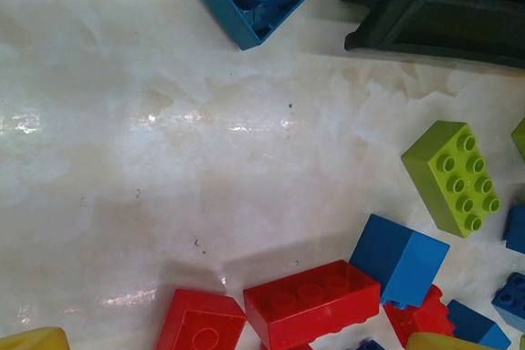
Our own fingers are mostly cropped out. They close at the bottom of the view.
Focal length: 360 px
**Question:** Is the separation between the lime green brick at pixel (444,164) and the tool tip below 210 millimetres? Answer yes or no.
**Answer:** Yes.

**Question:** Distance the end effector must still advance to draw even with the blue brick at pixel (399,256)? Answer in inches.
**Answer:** 3.4 inches or so.

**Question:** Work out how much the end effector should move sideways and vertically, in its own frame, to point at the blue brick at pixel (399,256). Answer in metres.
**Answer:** Shift 0.083 metres right and 0.026 metres down.

